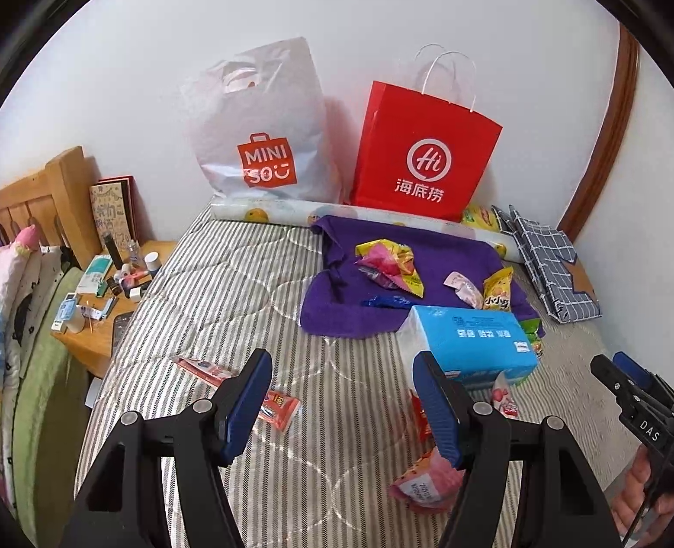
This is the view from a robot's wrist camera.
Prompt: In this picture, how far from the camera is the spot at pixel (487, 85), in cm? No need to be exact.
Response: 40 cm.

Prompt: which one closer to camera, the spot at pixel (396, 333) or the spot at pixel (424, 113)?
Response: The spot at pixel (396, 333).

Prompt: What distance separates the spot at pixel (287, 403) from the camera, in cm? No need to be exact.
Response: 22 cm.

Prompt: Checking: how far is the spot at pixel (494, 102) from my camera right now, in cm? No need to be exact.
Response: 42 cm.

